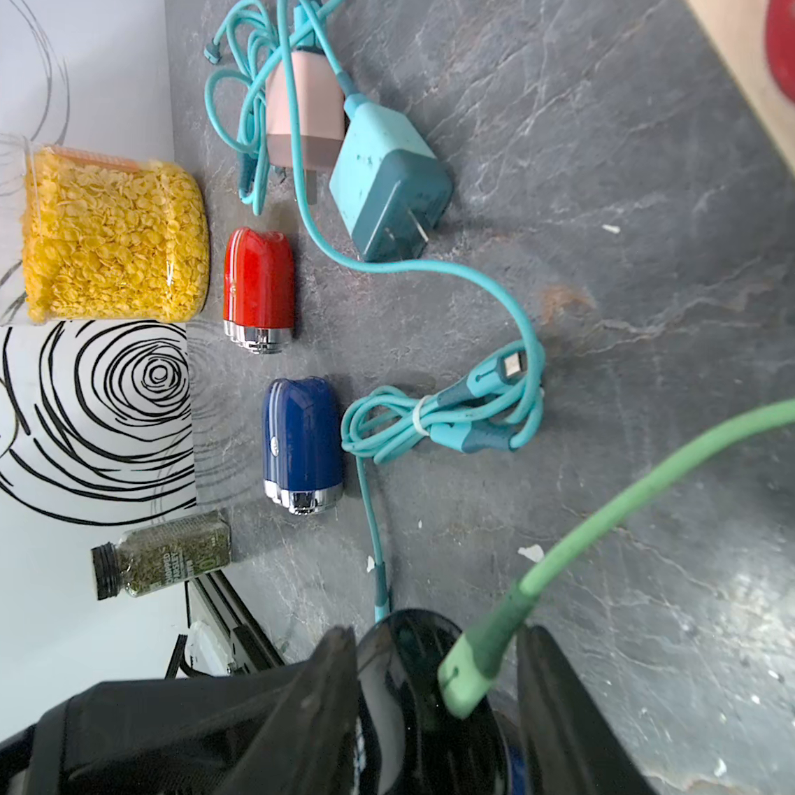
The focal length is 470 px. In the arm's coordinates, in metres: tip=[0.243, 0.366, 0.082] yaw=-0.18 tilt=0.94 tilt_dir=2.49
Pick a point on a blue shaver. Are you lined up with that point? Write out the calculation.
Blue shaver: at (303, 445)
Spot straight below the gripper: (459, 637)
Offset right in the picture ≈ -0.165 m
Offset up in the picture ≈ 0.003 m
Picture right, in the arm's axes = (cos(yaw), sin(yaw)) = (cos(-0.18), sin(-0.18)) = (0.984, -0.179)
Picture up, in the arm's axes = (-sin(yaw), cos(yaw)) = (0.179, 0.984)
Move = offset right × picture right + offset up × picture up = -0.165 × (0.984, -0.179) + 0.003 × (0.179, 0.984) = (-0.162, 0.032) m
Goal = tip + move = (0.243, 0.366) + (-0.162, 0.032) = (0.081, 0.398) m
Length of the move = √((-0.162)² + 0.032²) = 0.165 m
Lined up (within 0.02 m)? 0.165 ≥ 0.02, so no
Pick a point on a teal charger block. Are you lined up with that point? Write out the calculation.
Teal charger block: at (391, 186)
Spot straight below the gripper: (459, 637)
Offset right in the picture ≈ -0.076 m
Offset up in the picture ≈ 0.108 m
Picture right, in the arm's axes = (cos(yaw), sin(yaw)) = (cos(-0.18), sin(-0.18)) = (0.984, -0.179)
Picture up, in the arm's axes = (-sin(yaw), cos(yaw)) = (0.179, 0.984)
Move = offset right × picture right + offset up × picture up = -0.076 × (0.984, -0.179) + 0.108 × (0.179, 0.984) = (-0.055, 0.120) m
Goal = tip + move = (0.243, 0.366) + (-0.055, 0.120) = (0.188, 0.486) m
Length of the move = √((-0.055)² + 0.120²) = 0.132 m
Lined up (within 0.02 m)? 0.132 ≥ 0.02, so no
